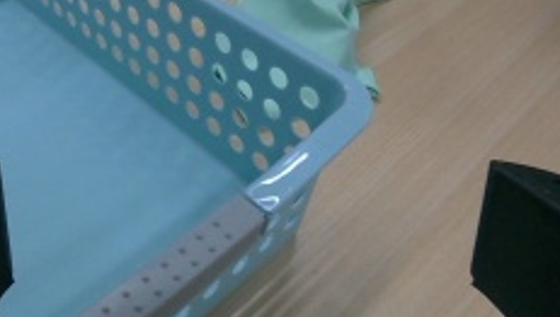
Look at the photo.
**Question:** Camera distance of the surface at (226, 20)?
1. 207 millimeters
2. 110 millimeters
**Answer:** 1. 207 millimeters

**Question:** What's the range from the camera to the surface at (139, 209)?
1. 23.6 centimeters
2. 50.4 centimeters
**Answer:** 1. 23.6 centimeters

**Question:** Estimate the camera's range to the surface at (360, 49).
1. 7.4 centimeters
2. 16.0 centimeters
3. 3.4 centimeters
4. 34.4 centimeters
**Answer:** 4. 34.4 centimeters

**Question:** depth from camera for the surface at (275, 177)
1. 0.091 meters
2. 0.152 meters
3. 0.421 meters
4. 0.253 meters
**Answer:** 2. 0.152 meters

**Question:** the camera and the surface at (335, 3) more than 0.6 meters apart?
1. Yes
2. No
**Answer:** 2. No

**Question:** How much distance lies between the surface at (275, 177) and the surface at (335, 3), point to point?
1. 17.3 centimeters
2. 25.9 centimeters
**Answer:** 1. 17.3 centimeters

